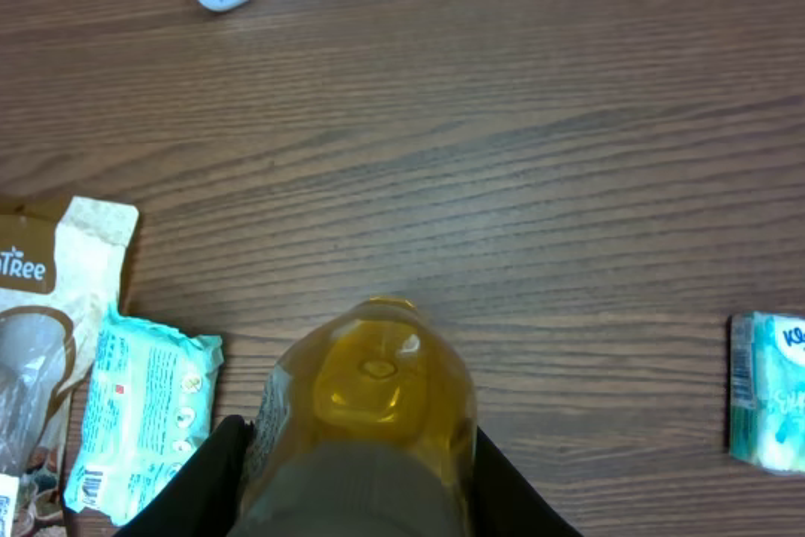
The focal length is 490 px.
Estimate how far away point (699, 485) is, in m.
0.255
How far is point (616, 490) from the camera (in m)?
0.259
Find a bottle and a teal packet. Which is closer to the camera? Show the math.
Bottle: pixel (367, 469), depth ≈ 6.3 cm
Teal packet: pixel (789, 349), depth ≈ 23.4 cm
Compare the depths: 6.3 < 23.4
Answer: bottle
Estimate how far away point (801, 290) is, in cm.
26.0
